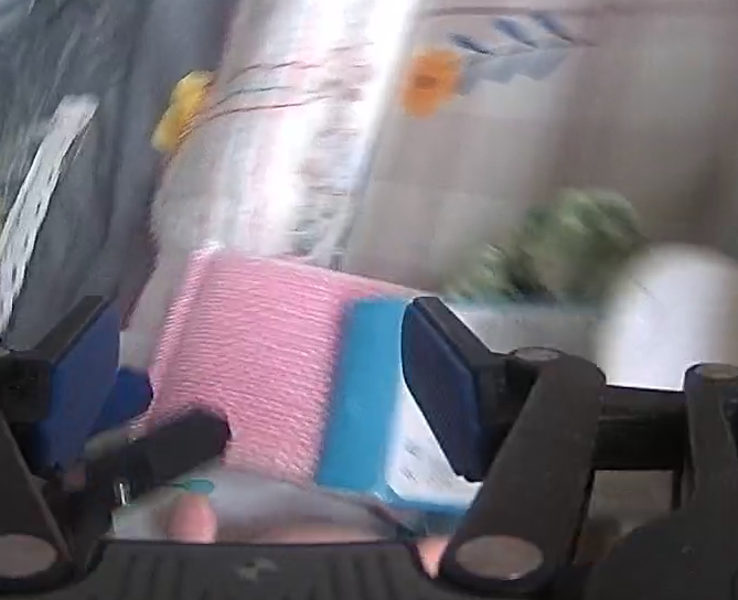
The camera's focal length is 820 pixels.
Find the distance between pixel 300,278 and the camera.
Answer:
31.1 centimeters from the camera.
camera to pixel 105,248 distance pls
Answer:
Its depth is about 45.4 centimeters.
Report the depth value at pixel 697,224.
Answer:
Somewhere near 28.6 centimeters.
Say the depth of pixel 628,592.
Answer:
The depth is 6.0 centimeters.
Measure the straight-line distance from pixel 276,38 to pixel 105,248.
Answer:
16.4 centimeters or so.
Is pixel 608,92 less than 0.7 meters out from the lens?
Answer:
Yes
